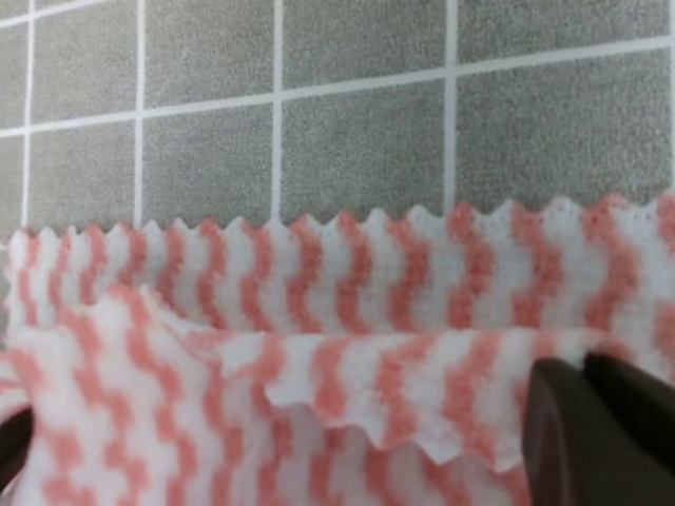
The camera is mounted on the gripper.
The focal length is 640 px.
Q1. The spot at pixel 517,54 vs the spot at pixel 45,255, which is nearer the lens?
A1. spot at pixel 517,54

Q2. The spot at pixel 344,115 vs the spot at pixel 561,69, which is nearer the lens?
A2. spot at pixel 561,69

Q3. The spot at pixel 672,75 vs the spot at pixel 214,114, which is nearer the lens?
A3. spot at pixel 672,75

Q4. Estimate the true distance between the spot at pixel 344,115 and the spot at pixel 517,54. Measure in cm. Leave out the unit.
A4. 4.4

Q5. depth of the spot at pixel 360,256
Measure in cm. Leave out the unit.
A5. 16.3

